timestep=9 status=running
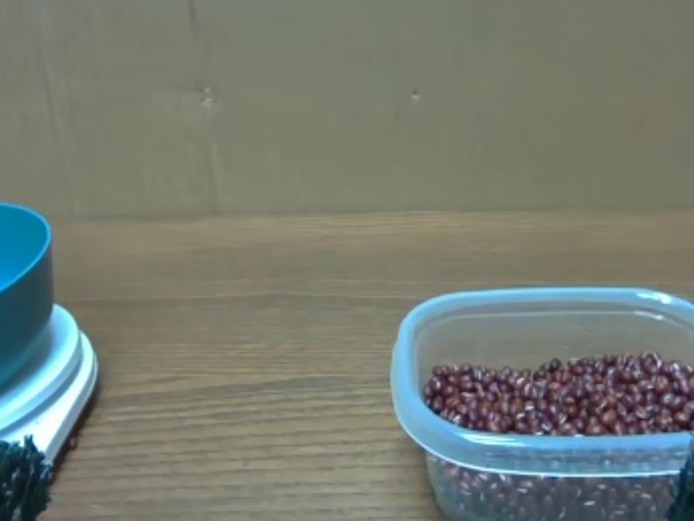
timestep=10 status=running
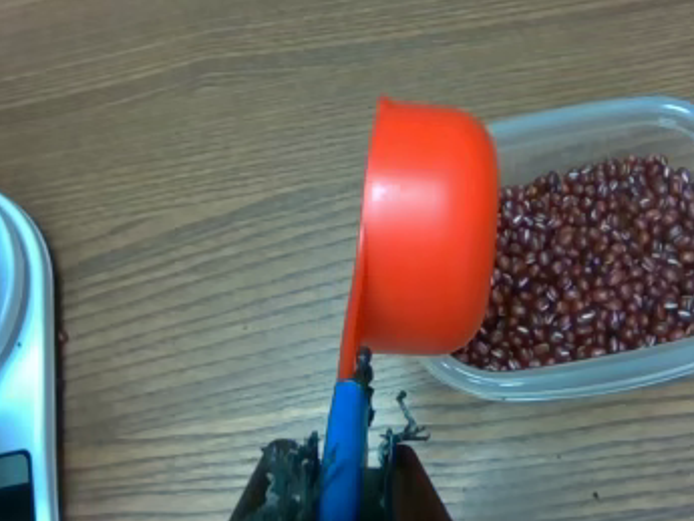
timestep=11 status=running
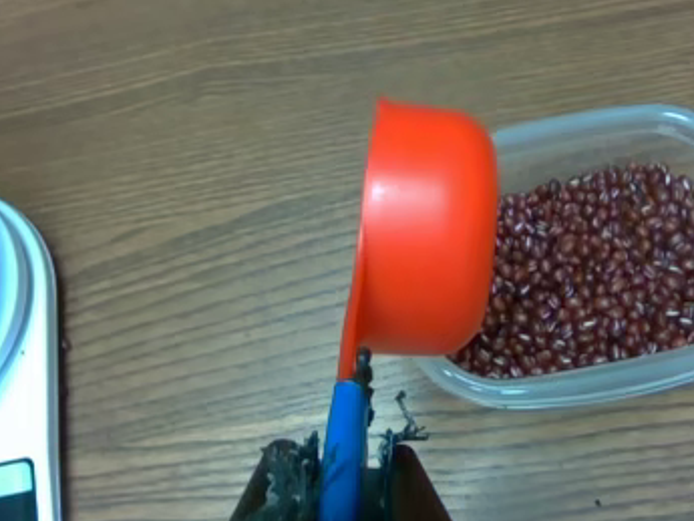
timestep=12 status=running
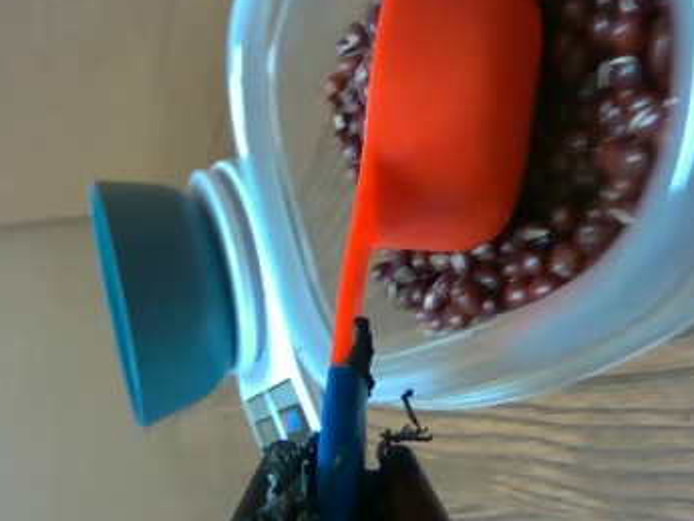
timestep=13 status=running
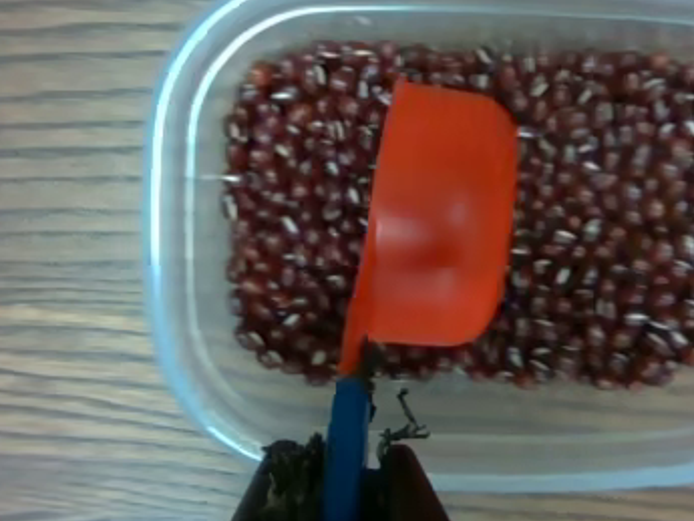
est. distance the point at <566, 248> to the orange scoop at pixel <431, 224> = 0.062 m
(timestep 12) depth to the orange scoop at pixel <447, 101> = 0.116 m
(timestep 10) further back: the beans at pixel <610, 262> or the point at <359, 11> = The point at <359, 11>
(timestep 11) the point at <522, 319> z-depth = 0.287 m
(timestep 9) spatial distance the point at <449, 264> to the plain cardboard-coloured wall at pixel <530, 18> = 0.223 m
